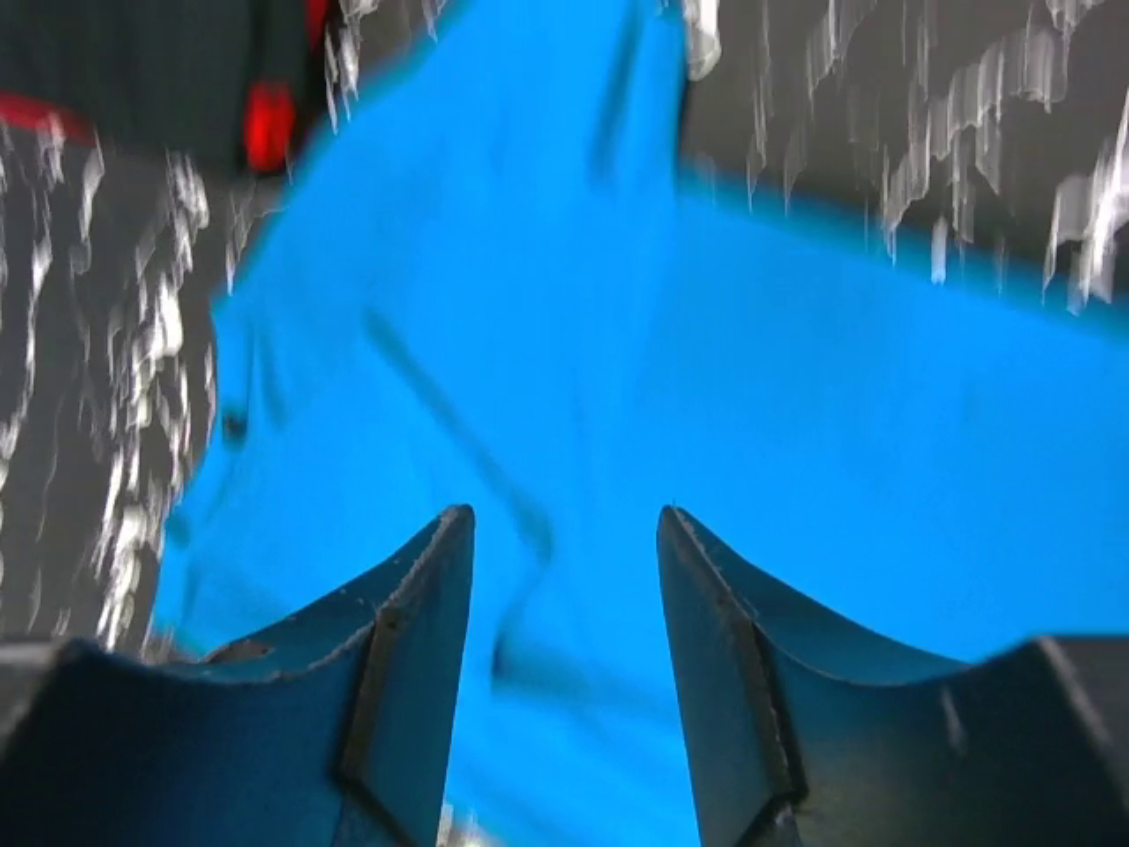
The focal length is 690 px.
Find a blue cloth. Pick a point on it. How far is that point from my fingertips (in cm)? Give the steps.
Where the fingertips would meet: at (563, 521), depth ~ 14.9 cm
Blue cloth: at (491, 309), depth ~ 35.7 cm
Forward = object depth - fingertip depth = 35.7 - 14.9 = 20.8 cm
Right of the fingertips ~ -4.0 cm
Down from the fingertips ~ -8.2 cm
Total distance = sqrt(forward**2 + right**2 + down**2) = sqrt(20.8**2 + (-4.0)**2 + (-8.2)**2) = 22.7 cm
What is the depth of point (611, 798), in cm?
34.3
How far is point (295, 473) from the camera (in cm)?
39.8
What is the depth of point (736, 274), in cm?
31.8
